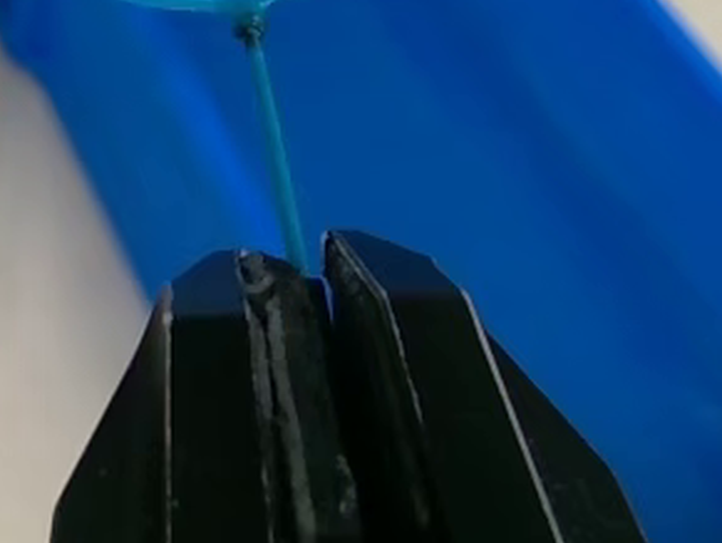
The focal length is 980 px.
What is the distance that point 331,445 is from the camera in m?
0.067

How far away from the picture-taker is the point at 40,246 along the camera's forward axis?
0.877ft

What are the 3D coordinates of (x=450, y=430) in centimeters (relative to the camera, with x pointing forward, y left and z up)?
(6.4, -0.6, -1.0)

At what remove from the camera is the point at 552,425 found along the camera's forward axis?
0.225 ft

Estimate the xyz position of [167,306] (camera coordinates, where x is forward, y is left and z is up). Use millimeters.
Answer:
(73, 15, -3)

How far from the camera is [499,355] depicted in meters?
0.072

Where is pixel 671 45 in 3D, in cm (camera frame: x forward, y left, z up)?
(31.4, -9.4, 7.0)

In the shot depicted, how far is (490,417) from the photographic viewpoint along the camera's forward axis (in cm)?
6.7

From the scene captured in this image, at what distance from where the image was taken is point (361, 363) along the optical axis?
2.80 inches

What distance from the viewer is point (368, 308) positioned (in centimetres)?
7.3

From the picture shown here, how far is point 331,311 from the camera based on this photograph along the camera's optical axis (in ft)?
0.259

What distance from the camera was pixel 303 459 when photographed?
6.5 cm
